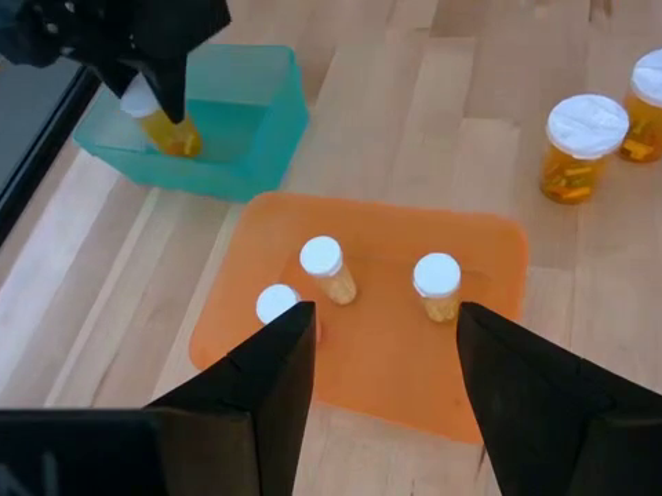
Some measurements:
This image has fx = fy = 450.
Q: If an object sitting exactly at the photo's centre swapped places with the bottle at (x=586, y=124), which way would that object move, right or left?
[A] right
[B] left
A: A
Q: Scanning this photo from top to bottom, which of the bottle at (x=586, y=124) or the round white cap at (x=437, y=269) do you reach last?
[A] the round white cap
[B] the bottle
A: A
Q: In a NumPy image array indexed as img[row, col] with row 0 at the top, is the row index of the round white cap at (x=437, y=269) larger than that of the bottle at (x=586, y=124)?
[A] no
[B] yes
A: B
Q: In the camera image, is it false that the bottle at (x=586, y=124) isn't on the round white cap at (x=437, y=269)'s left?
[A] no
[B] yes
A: A
